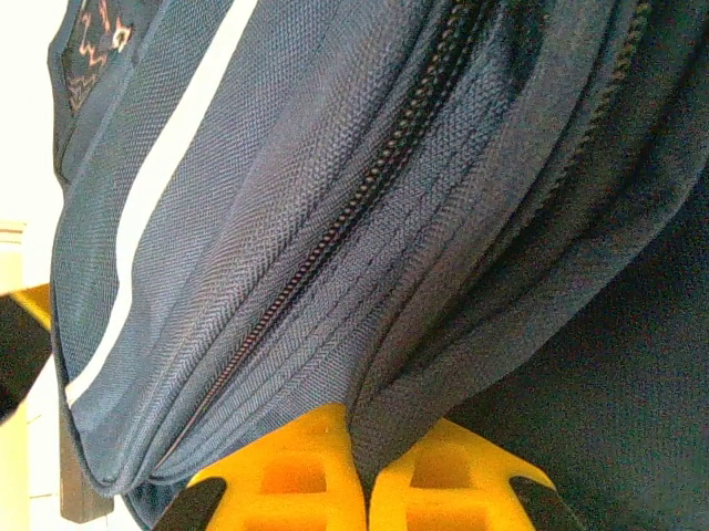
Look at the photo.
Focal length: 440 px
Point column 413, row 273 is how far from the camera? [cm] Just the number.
8
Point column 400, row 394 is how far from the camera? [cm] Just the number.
7
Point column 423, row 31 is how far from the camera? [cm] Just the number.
7
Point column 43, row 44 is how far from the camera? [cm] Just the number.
43
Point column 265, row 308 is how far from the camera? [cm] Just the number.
9
